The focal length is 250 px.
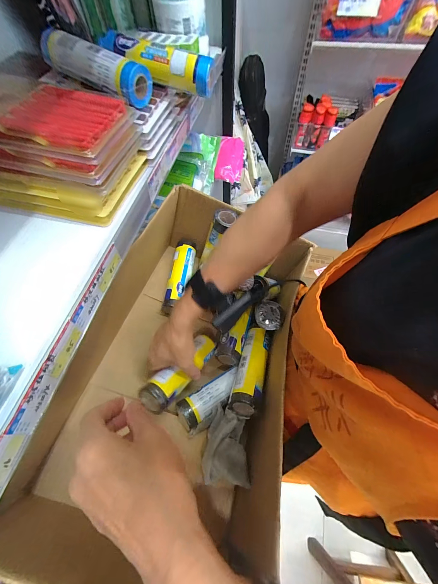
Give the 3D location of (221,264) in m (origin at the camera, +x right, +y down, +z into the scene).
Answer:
(0.004, -0.033, 0.298)

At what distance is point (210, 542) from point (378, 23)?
3.756 ft

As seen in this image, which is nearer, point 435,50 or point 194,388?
point 435,50

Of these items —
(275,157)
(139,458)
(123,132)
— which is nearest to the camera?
(139,458)

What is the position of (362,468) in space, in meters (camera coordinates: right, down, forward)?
(0.114, 0.140, 0.197)

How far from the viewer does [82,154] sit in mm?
263

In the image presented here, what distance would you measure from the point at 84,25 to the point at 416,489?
2.925ft

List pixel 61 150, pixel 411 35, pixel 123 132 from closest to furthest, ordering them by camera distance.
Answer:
pixel 61 150
pixel 123 132
pixel 411 35

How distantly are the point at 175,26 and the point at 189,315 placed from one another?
536 millimetres

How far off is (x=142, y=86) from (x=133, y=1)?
432mm

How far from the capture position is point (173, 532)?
0.143m

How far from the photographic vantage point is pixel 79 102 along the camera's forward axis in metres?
0.293

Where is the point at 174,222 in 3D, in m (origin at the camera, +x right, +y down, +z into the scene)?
(-0.097, -0.151, 0.536)

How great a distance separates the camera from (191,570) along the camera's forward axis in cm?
13.3

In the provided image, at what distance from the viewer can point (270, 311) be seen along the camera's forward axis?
41.6cm

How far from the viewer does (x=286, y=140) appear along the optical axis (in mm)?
1277

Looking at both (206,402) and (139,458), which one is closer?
(139,458)

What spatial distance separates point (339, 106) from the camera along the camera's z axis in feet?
3.090

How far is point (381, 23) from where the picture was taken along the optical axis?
2.268 ft

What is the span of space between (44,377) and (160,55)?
0.427 meters

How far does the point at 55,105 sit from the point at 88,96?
4.0cm

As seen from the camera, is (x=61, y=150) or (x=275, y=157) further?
(x=275, y=157)

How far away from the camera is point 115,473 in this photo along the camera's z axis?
160 millimetres
